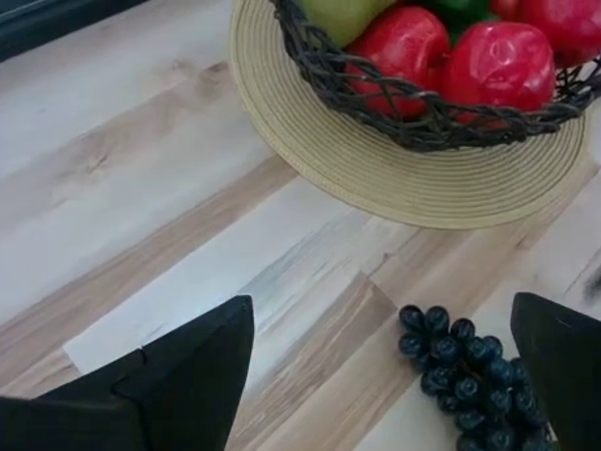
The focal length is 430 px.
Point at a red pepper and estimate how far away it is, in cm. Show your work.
Location: (499, 67)
Edges: (450, 59), (554, 70)
Size in pixels = sqrt((554 - 450)**2 + (70 - 59)**2) = 105 px
True size ~ 7.1 cm
Depth = focal length * true size / size in pixels = 430 * 7.1 / 105 = 29.1 cm
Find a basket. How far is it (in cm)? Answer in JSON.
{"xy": [502, 125], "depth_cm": 29.1}
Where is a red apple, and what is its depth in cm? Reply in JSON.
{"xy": [406, 45], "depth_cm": 30.7}
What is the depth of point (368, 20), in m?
0.293
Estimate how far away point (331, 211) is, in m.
0.344
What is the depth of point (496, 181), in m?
0.384
